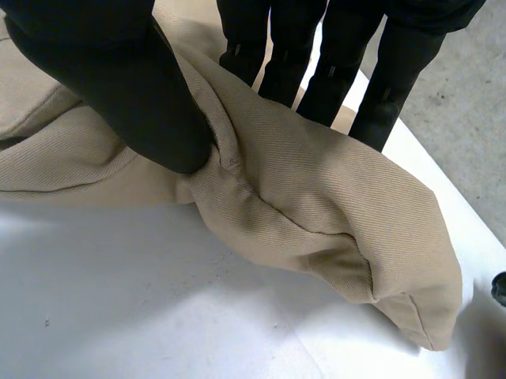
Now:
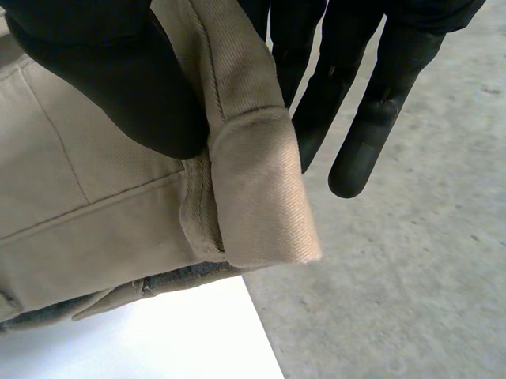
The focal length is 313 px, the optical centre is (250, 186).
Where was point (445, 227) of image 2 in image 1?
out of view
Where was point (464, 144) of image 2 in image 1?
out of view
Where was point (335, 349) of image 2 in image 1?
out of view
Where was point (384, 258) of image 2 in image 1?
out of view
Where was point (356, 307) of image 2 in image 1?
out of view
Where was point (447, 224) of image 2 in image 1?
out of view
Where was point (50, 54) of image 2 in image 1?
on the gripper
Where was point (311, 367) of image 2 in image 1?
out of view
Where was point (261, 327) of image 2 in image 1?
[479, 219]
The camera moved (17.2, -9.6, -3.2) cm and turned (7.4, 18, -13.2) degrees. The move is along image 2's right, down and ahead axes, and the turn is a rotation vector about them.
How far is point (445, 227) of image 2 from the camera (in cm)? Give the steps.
Match in image 1: out of view, so can't triangulate
Estimated depth ≈ 55.0 cm
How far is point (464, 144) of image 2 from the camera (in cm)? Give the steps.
Match in image 1: out of view, so can't triangulate
Estimated depth ≈ 53.7 cm
